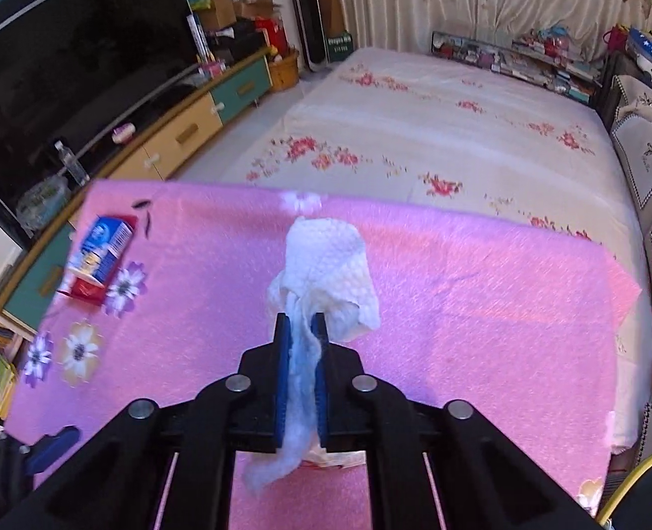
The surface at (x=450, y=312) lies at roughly 22.3 centimeters from the camera.
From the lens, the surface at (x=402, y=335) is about 22.0 centimeters away.
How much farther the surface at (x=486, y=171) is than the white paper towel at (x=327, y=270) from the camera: 91.4 centimeters.
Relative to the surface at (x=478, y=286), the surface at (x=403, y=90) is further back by 122.7 centimeters.
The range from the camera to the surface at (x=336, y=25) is 201.1 centimeters.
